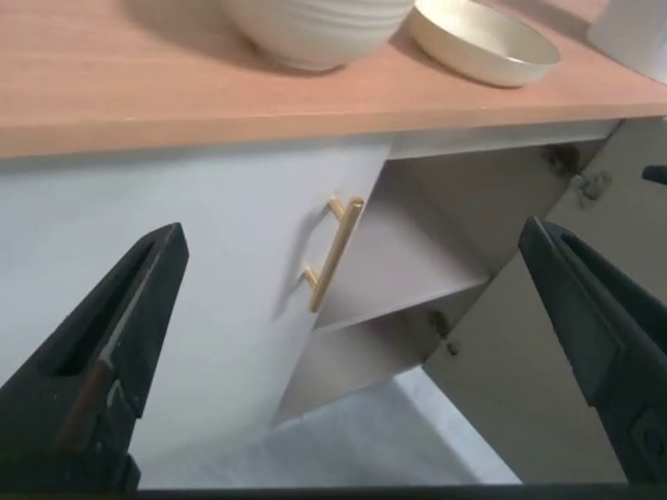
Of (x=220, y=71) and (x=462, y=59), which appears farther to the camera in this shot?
(x=462, y=59)

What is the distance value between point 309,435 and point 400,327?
30.2cm

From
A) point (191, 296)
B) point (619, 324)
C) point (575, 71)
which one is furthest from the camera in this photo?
point (575, 71)

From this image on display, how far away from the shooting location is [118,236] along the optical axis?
27.7 centimetres

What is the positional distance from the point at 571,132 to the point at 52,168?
515mm

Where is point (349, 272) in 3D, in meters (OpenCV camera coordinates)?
(0.024, 0.036, 0.709)

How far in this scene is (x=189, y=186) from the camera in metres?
0.278

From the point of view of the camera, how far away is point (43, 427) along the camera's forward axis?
0.064 meters

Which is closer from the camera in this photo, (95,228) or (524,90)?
(95,228)

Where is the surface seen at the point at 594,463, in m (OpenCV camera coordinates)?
(0.410, 0.336, 0.708)

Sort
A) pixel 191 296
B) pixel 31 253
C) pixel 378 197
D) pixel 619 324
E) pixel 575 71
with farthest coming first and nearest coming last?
pixel 378 197 > pixel 575 71 > pixel 191 296 > pixel 31 253 > pixel 619 324

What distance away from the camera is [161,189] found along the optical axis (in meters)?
0.266

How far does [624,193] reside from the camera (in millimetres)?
577

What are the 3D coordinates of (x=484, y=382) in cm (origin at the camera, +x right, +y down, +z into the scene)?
(27.9, 24.7, 83.8)

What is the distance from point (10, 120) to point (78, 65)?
0.201 feet

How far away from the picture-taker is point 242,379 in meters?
0.558

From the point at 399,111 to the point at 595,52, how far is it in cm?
42.2

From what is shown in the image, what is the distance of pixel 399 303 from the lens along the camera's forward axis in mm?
696

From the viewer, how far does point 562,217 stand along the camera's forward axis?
0.648 meters

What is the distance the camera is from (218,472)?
0.824 m

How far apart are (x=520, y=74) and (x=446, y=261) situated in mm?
442

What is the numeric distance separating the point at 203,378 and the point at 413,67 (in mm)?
384

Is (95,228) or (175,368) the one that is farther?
(175,368)
